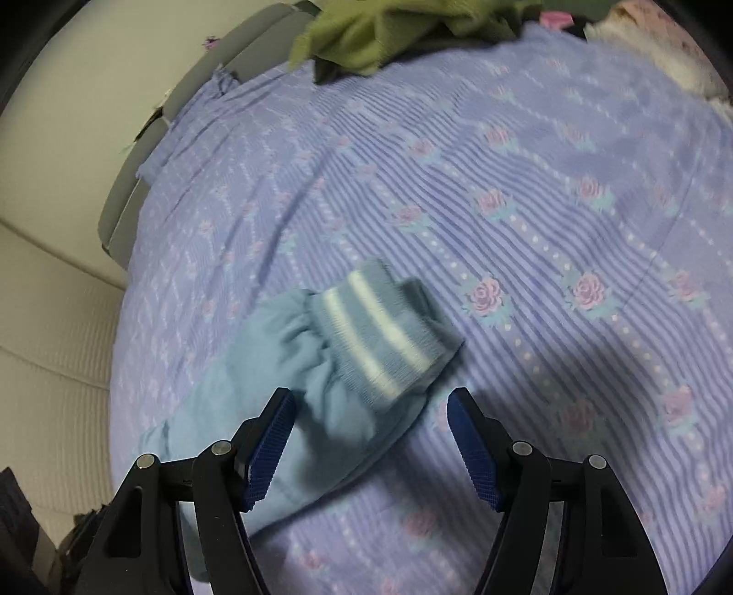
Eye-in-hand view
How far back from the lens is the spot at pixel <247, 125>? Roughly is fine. about 0.65 m
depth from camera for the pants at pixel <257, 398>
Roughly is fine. about 0.16 m
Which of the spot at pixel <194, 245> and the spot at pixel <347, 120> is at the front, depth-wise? the spot at pixel <347, 120>
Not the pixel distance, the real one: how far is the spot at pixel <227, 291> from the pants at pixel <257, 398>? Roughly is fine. about 0.18 m
